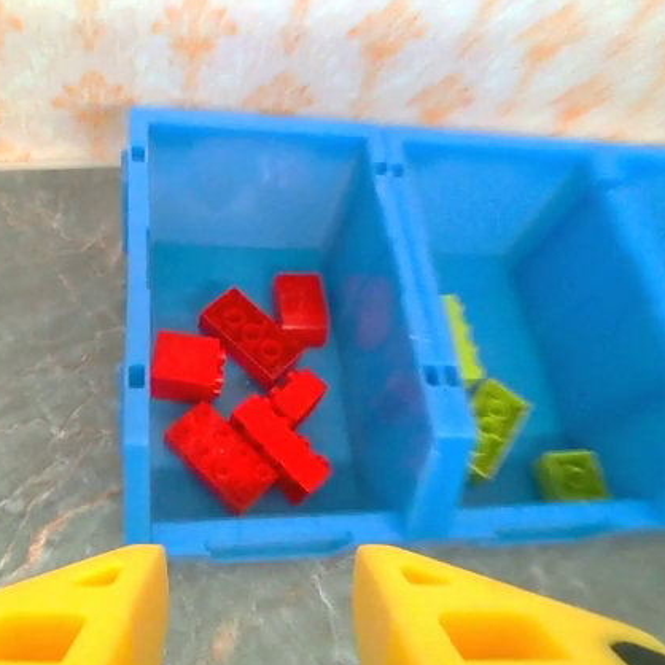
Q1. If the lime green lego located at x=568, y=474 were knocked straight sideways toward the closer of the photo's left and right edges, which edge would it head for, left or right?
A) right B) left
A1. A)

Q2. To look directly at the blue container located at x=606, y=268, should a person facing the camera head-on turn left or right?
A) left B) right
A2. A)

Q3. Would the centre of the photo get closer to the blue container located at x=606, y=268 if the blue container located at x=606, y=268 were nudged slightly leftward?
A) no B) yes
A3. B)

